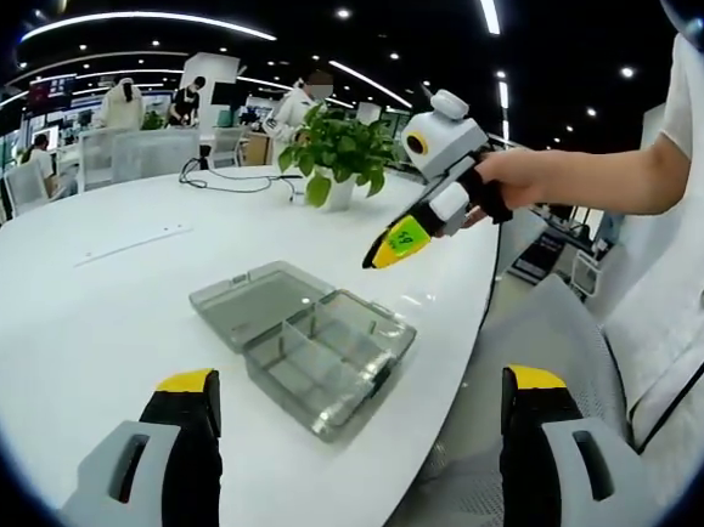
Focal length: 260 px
**Question:** Distance from camera: which is greater, the spot at pixel (576, 228) or the spot at pixel (386, 220)? Return JSON.
**Answer:** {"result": "spot at pixel (576, 228)"}

**Question:** Please tell me the depth of the spot at pixel (508, 253) as seen from the camera. Use centimetres. A rough figure will do. Return JSON.
**Answer:** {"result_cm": 104}

**Question:** Compute the depth of the spot at pixel (259, 106) in camera coordinates. Use centimetres. A rough figure will do. Return JSON.
**Answer:** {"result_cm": 452}

**Question:** If I'm looking through this camera, how far away is the spot at pixel (536, 198)? Use centimetres. A rough figure will do. Return JSON.
**Answer:** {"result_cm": 21}

